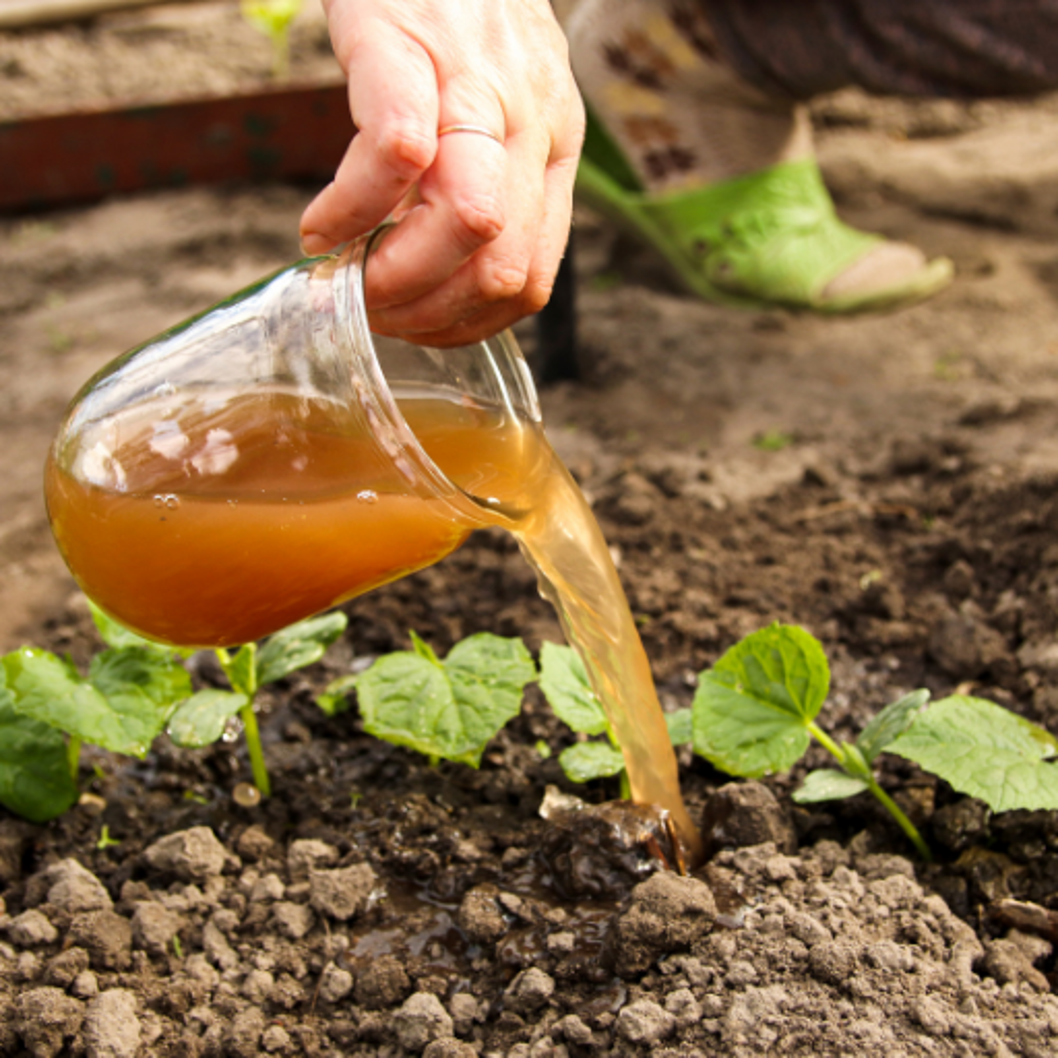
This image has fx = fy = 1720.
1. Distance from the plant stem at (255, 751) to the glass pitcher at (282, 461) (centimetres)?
16.5 cm
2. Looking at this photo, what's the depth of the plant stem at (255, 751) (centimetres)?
61.1 cm
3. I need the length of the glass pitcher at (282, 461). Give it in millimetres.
141 mm
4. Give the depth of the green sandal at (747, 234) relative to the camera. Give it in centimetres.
98.1 cm
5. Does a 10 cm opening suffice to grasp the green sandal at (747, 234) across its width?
Yes
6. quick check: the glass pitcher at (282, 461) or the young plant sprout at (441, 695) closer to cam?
The glass pitcher
